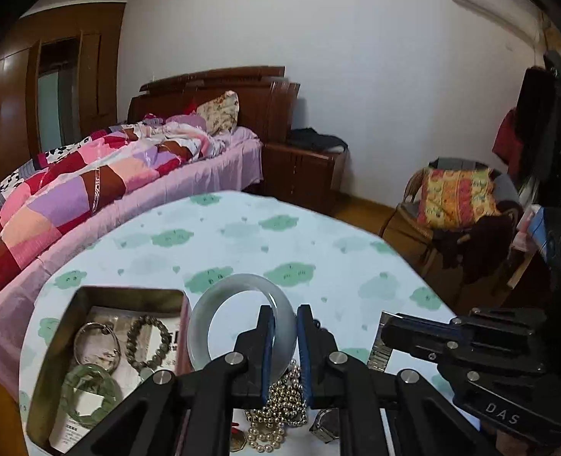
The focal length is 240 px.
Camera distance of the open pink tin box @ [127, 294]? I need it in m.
That's 0.213 m.
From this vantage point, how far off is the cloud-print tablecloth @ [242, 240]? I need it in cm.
The depth is 36.6 cm.
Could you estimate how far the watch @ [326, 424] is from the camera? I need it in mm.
124 mm.
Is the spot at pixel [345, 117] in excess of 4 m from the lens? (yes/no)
no
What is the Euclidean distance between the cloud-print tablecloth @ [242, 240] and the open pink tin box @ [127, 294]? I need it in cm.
19.5 cm
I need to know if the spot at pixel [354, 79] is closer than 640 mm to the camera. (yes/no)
no
